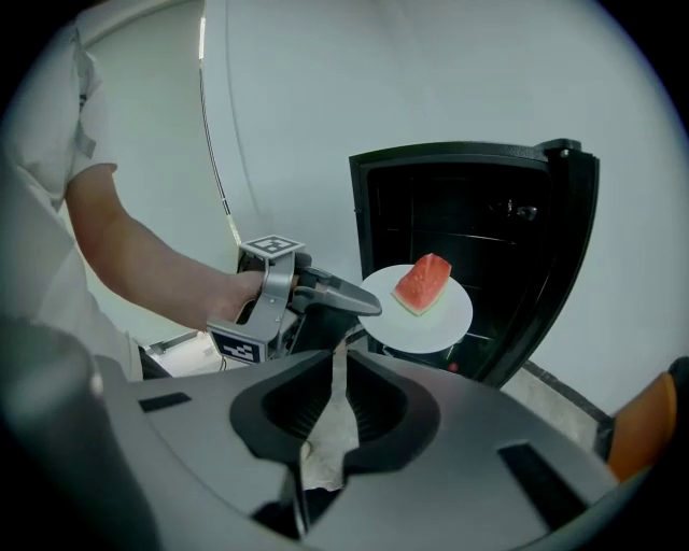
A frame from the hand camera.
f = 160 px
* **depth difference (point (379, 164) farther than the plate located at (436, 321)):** 3 inches
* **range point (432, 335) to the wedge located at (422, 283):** 2 inches
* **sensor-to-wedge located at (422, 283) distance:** 7 inches
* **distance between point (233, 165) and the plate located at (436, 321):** 28 inches
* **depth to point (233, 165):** 17 inches
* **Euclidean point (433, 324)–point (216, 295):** 9 inches
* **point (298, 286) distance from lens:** 7 inches
